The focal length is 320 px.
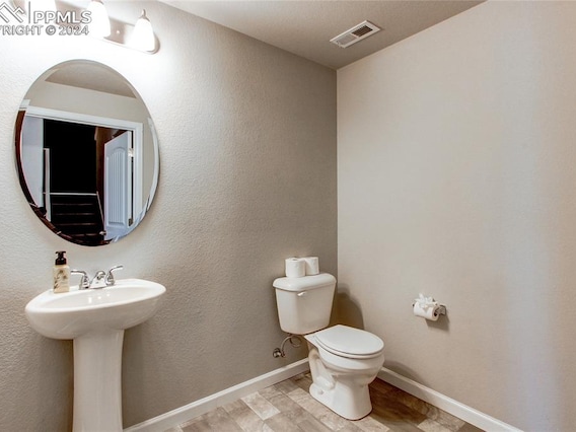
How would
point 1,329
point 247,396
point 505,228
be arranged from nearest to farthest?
point 1,329 < point 505,228 < point 247,396

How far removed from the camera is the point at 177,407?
185 centimetres

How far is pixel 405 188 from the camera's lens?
2.16 meters

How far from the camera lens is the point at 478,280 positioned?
1.82m

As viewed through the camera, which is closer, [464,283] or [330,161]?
[464,283]

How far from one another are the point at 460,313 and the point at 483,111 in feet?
3.86

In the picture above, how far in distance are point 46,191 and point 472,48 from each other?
7.74 ft

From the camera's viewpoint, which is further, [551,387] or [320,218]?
[320,218]

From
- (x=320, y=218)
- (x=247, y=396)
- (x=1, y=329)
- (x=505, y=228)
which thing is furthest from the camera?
(x=320, y=218)

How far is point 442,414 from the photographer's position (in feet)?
6.25

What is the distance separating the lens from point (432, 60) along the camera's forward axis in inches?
79.1

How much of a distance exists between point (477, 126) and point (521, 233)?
64 centimetres

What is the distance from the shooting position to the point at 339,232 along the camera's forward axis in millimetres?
2639

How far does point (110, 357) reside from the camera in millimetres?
1440

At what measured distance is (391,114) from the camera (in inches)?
87.8

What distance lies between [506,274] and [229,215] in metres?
1.62

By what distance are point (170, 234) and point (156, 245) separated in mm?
98

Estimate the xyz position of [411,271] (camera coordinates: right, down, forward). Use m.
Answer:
(0.82, 0.37, 2.13)

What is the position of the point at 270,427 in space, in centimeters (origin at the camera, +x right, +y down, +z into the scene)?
(-10, 119, 179)

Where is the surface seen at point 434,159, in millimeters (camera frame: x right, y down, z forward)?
(924, -355, 2003)

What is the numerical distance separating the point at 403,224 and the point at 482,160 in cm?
61

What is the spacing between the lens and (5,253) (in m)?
1.38
